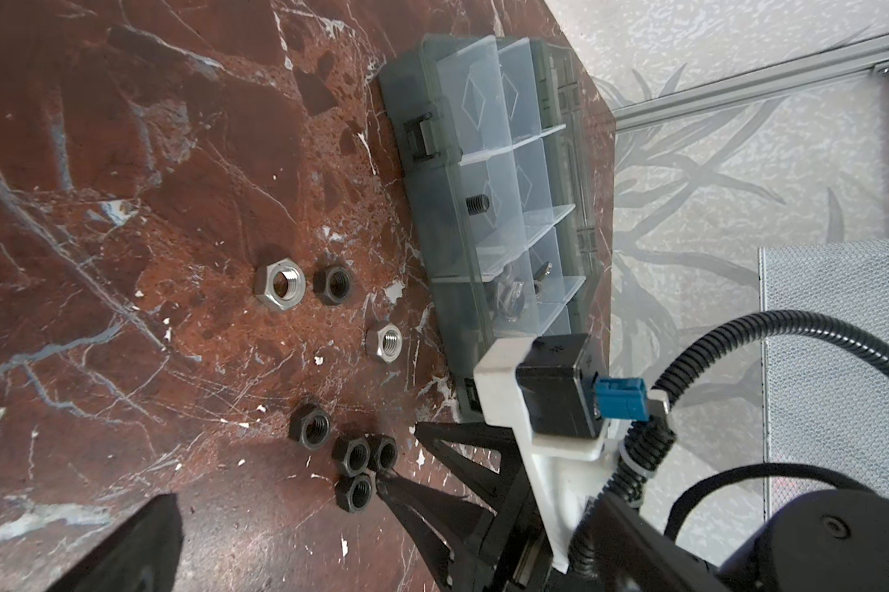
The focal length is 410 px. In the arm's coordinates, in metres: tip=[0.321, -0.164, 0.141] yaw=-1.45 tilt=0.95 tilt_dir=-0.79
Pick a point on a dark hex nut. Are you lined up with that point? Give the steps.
Dark hex nut: at (350, 451)
Going straight down, the gripper lands at: (168, 424)
Gap right in the image ≈ 0.099 m
Gap up in the image ≈ -0.032 m
Image right, in the arm's axes = (cos(yaw), sin(yaw)) = (cos(-1.45), sin(-1.45)) = (0.121, -0.993)
Image up, in the arm's axes = (-sin(yaw), cos(yaw)) = (0.993, 0.121)
Move = gap right · image right + gap up · image up = 0.099 · (0.121, -0.993) + (-0.032) · (0.993, 0.121) = (-0.020, -0.102) m
Target = tip + move = (0.321, -0.164) + (-0.020, -0.102) = (0.301, -0.266) m
Distance to move = √((-0.020)² + (-0.102)²) = 0.104 m
Lined up (within 0.02 m)? 0.104 ≥ 0.02, so no
